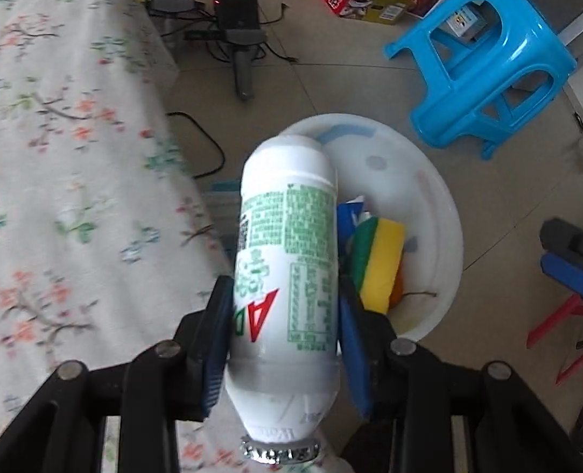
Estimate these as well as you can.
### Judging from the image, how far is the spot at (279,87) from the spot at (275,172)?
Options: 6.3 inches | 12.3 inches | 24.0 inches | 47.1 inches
24.0 inches

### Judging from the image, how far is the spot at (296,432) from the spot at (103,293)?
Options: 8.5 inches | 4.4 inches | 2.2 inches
4.4 inches

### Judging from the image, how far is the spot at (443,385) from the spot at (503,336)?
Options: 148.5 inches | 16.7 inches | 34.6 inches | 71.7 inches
34.6 inches

